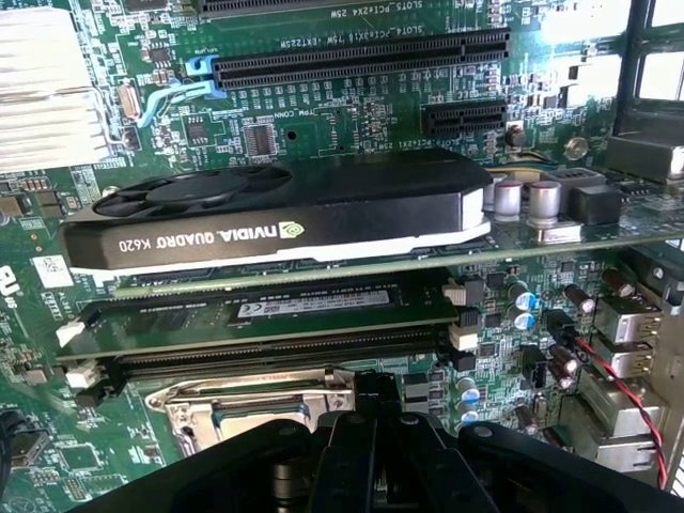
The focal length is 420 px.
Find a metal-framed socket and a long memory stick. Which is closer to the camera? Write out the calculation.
Metal-framed socket: at (191, 398), depth ≈ 18.3 cm
Long memory stick: at (266, 310), depth ≈ 15.0 cm
Compare the depths: 15.0 < 18.3
Answer: long memory stick
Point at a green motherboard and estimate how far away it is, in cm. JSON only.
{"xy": [556, 97], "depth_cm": 14.1}
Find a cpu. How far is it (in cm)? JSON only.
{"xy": [262, 410], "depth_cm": 18.6}
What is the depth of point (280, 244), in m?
0.083
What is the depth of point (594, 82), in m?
0.139
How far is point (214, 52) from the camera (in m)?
0.132
